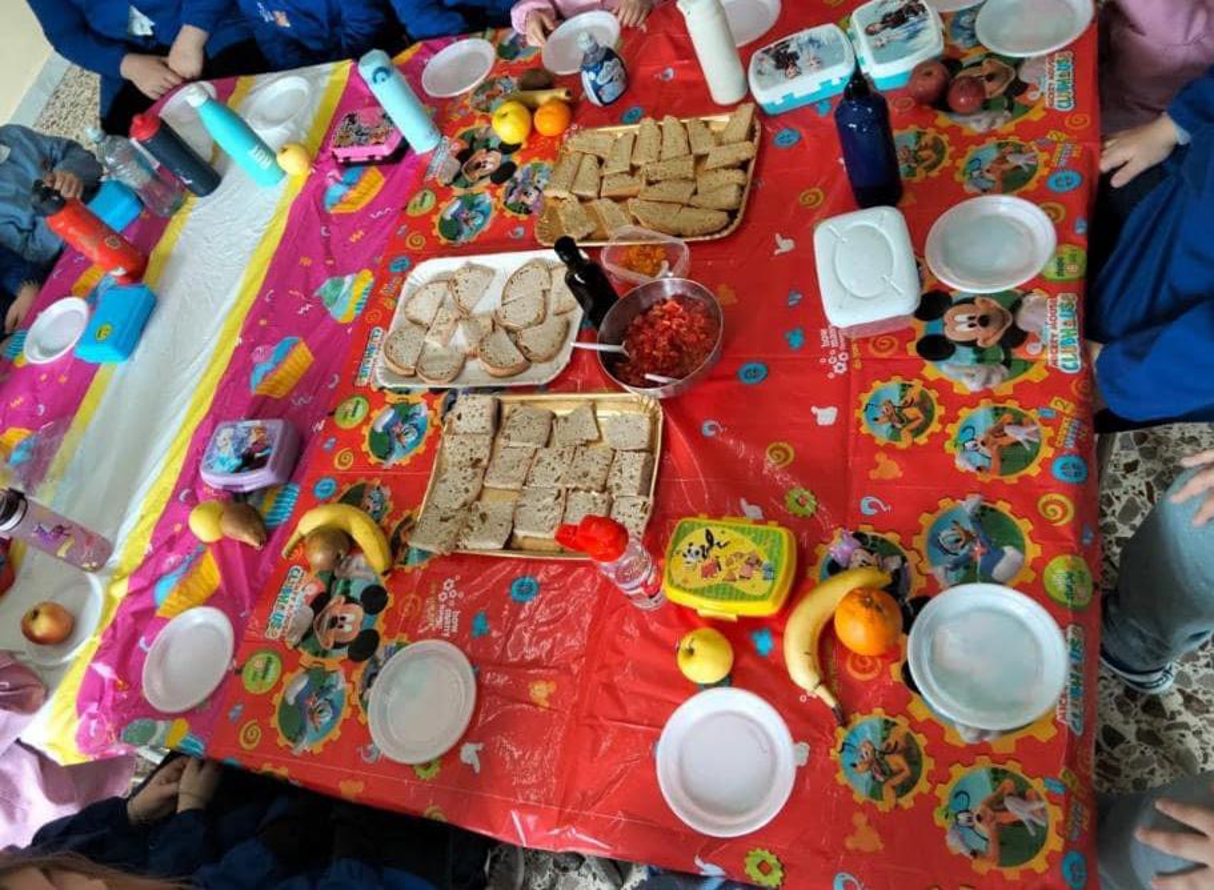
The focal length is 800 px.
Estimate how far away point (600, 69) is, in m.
1.54
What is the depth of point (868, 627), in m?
0.91
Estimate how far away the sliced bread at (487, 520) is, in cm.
121.6
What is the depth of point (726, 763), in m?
0.94
